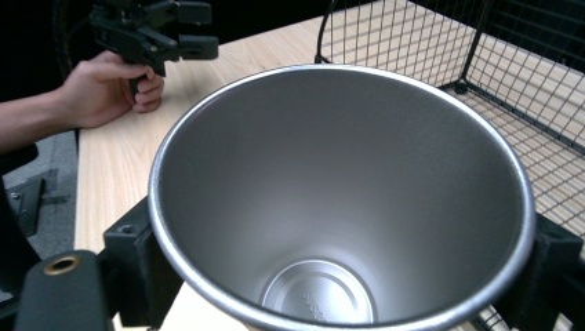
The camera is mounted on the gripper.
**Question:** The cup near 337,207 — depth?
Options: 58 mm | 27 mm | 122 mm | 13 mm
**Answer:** 122 mm

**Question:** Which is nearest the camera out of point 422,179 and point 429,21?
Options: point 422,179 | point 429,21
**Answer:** point 422,179

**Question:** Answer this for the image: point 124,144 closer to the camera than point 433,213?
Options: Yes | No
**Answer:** No

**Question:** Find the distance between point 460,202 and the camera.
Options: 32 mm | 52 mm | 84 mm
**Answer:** 84 mm

